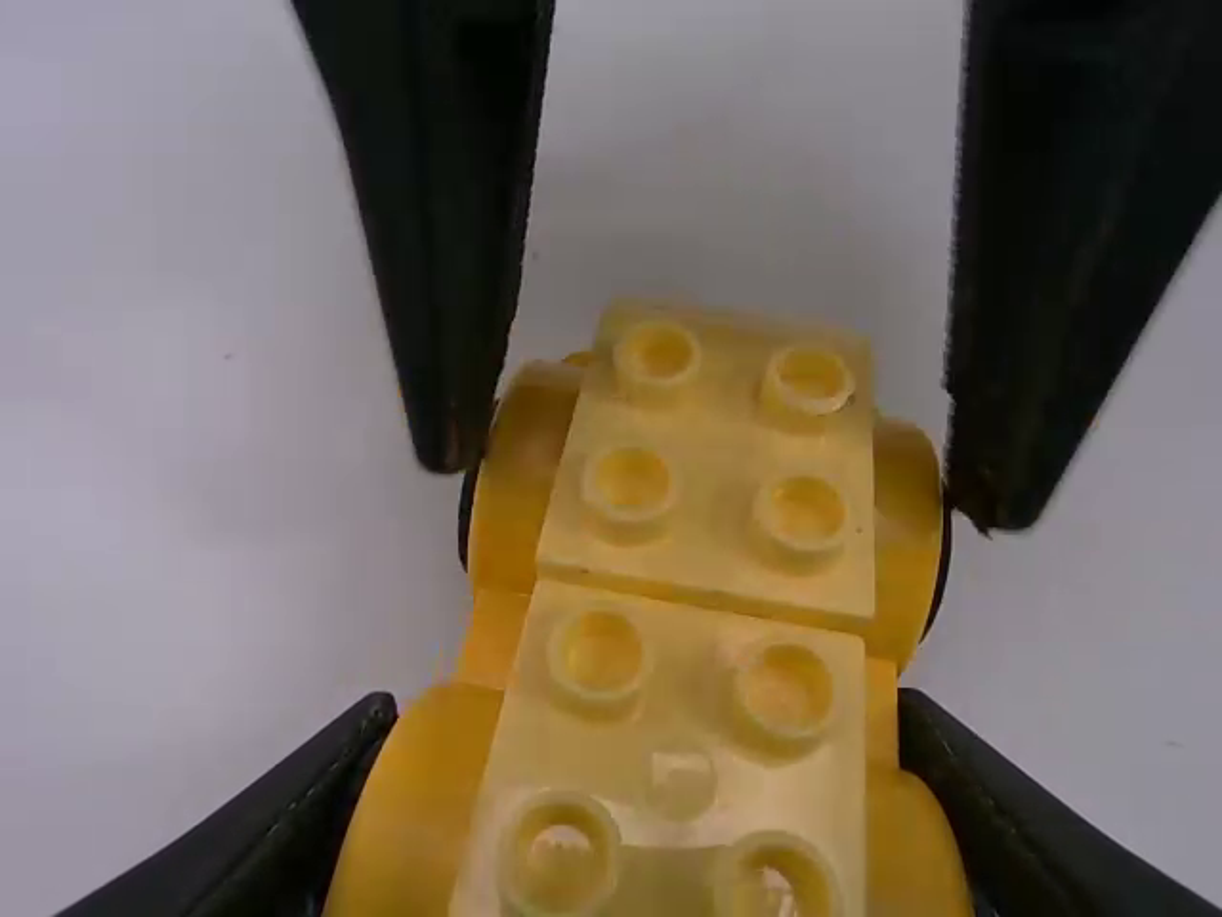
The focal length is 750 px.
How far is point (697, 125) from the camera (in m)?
0.19
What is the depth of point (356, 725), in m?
0.08
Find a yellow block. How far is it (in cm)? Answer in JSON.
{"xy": [676, 772], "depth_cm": 6.0}
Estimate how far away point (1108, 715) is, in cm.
10.5
